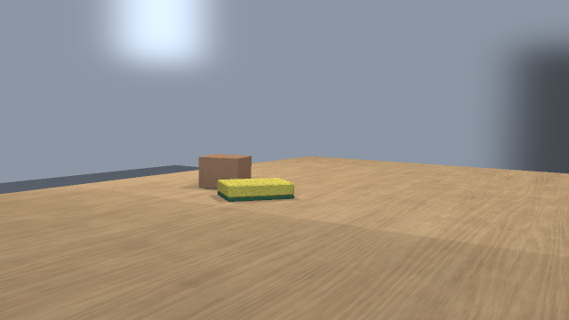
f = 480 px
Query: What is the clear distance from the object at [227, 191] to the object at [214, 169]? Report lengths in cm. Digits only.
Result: 4.0
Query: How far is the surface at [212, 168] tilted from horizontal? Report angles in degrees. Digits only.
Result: 90
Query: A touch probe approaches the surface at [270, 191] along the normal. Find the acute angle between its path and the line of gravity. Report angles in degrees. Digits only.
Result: 88
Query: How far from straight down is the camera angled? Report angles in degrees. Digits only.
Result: 85
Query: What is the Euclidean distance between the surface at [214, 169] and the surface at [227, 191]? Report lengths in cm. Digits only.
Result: 13.6
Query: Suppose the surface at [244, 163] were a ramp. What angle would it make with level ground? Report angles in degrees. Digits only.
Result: 90
